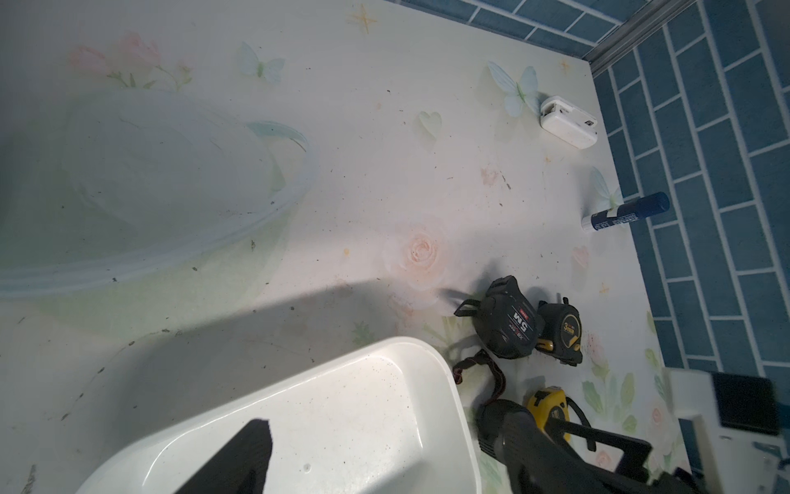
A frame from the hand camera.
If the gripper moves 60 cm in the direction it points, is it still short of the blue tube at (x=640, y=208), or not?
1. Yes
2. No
2. No
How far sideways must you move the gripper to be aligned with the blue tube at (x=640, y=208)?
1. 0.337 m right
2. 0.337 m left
1. 0.337 m right
